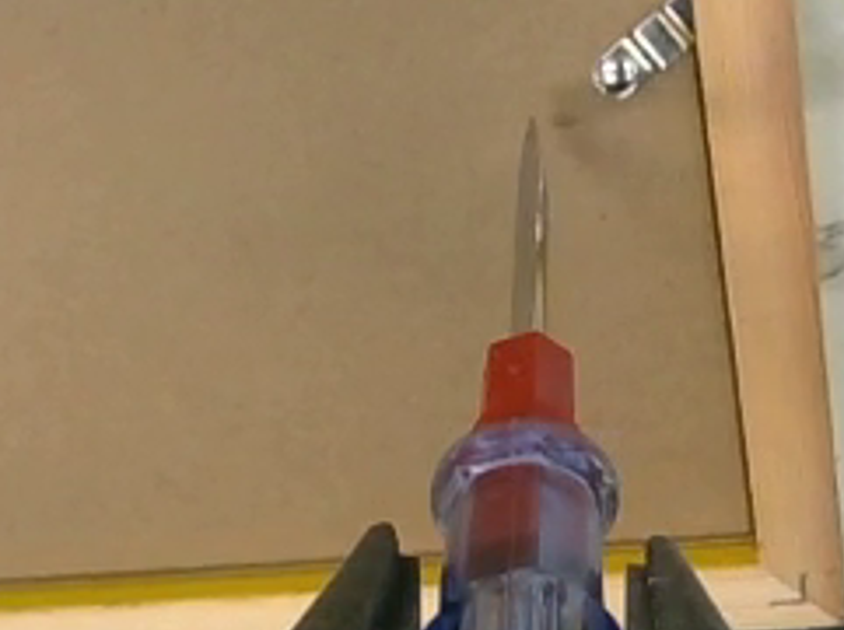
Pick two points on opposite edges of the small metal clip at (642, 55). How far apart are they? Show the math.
True size ≈ 1.9 cm
Endpoints: (600, 93), (693, 12)
Apparent size = √((693 − 600)² + (93 − 12)²) = 123 px
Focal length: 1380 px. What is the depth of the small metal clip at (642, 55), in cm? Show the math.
Depth = focal length × true size ÷ apparent size = 1380 × 1.9 ÷ 123 = 21.3 cm
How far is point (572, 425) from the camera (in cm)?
15.3
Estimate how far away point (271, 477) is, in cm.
26.3
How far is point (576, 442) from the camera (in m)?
0.150
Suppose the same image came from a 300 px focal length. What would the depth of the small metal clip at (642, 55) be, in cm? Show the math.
Depth = focal length × true size ÷ apparent size = 300 × 1.9 ÷ 123 = 4.6 cm
